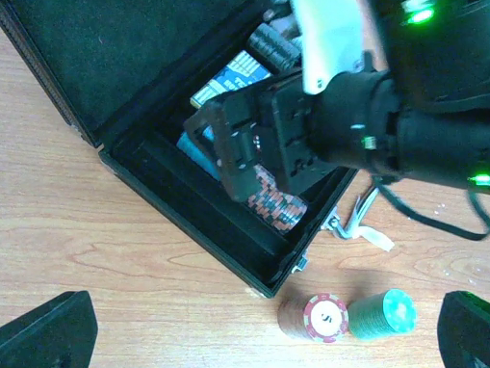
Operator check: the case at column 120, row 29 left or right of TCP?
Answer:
Left
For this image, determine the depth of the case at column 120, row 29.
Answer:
297 mm
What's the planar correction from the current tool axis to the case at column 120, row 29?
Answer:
117 mm to the left; 54 mm up
